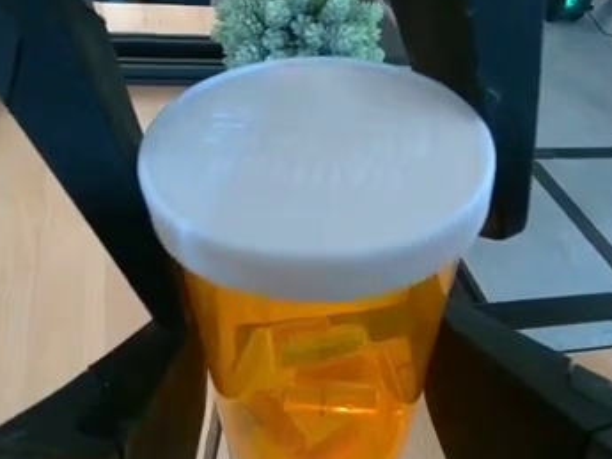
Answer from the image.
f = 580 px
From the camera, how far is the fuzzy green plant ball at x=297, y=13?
46.5 centimeters
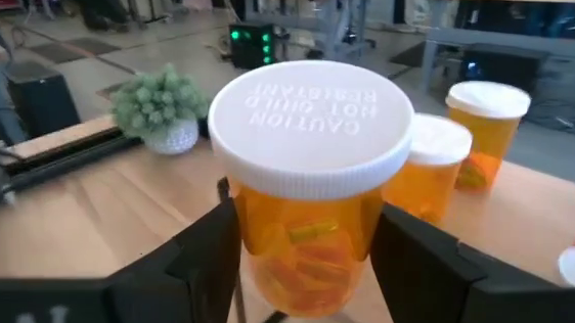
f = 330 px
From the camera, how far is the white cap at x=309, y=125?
7.5 centimeters
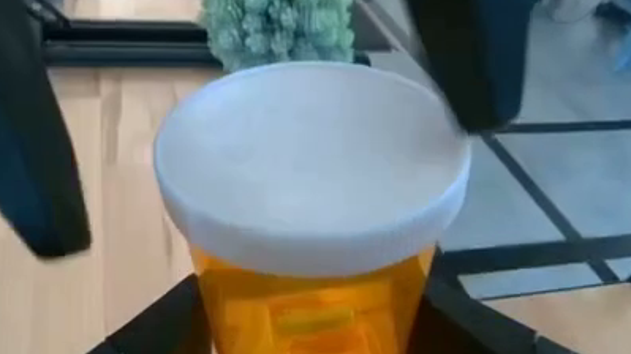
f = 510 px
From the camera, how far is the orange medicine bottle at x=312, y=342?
8.5 centimeters
